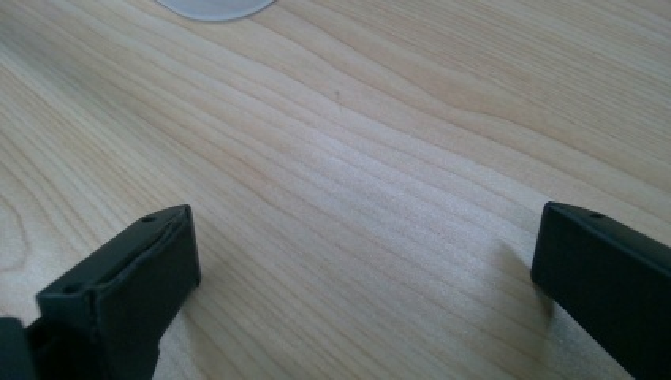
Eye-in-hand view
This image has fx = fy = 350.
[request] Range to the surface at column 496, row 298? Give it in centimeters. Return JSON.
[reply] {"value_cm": 9.4}
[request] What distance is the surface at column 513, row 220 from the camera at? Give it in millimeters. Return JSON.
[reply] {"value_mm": 104}
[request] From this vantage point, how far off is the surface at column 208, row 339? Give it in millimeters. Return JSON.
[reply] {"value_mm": 89}
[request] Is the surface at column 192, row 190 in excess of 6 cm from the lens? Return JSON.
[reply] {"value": true}
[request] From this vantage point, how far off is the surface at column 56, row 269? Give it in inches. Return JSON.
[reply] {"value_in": 3.8}
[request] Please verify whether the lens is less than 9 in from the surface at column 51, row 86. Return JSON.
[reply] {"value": true}
